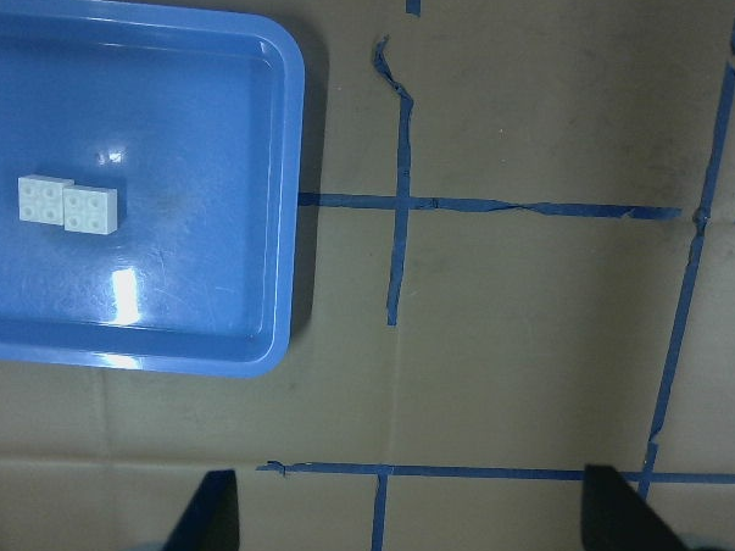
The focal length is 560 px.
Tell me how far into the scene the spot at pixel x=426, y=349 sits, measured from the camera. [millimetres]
471 millimetres
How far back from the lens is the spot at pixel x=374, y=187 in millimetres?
432 millimetres
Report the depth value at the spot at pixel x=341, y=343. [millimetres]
469 millimetres
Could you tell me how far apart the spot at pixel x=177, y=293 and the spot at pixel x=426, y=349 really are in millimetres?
208 millimetres
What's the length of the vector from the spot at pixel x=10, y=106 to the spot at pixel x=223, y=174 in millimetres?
162 millimetres
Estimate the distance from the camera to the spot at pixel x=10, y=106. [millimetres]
414 millimetres
